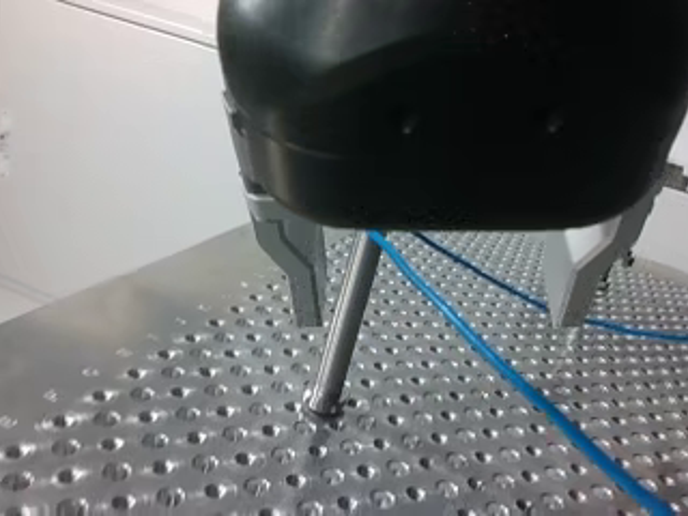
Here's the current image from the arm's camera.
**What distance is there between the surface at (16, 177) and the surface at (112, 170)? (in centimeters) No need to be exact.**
27cm.

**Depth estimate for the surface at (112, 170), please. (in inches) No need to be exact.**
57in.

